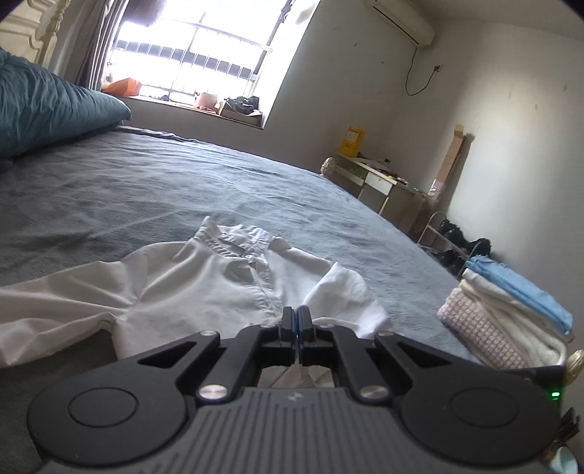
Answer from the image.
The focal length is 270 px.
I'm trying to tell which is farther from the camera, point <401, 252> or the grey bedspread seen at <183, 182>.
Point <401, 252>.

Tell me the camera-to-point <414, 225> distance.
204 centimetres.

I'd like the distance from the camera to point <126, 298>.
30 centimetres.

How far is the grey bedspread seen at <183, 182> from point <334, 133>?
189 centimetres.

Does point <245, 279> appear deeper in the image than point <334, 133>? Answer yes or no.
No.

